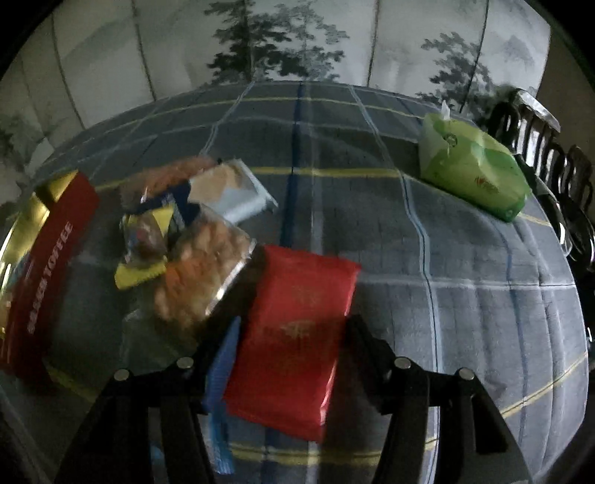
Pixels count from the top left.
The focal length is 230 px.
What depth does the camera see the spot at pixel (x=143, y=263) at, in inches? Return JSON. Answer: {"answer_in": 5}
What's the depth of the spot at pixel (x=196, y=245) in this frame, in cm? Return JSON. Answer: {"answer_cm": 13}
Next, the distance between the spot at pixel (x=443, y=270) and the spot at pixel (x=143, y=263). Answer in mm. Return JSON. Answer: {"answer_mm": 206}
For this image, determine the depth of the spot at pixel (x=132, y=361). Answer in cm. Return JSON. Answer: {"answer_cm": 11}
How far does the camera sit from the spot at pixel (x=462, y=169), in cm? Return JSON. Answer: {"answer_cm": 16}
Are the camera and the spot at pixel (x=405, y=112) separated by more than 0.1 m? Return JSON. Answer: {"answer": true}
